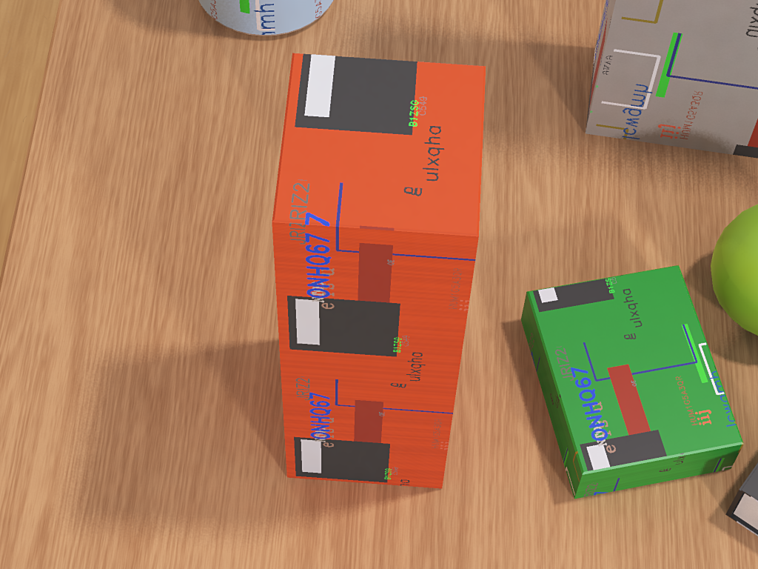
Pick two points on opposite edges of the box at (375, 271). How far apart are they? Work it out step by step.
Actual size: about 6.6 cm
Edges: (275, 264), (472, 278)
Size in the image = sqrt((472 - 275)^2 + (278 - 264)^2) = 197 px
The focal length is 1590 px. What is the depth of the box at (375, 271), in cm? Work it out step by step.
Distance from the camera = focal length * actual size / size in the image = 1590 * 6.6 / 197 = 53.3 cm
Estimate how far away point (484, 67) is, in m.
0.541
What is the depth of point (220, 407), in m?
0.693
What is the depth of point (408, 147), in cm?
52.2
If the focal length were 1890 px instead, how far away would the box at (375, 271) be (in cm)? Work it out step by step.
Distance from the camera = focal length * actual size / size in the image = 1890 * 6.6 / 197 = 63.3 cm
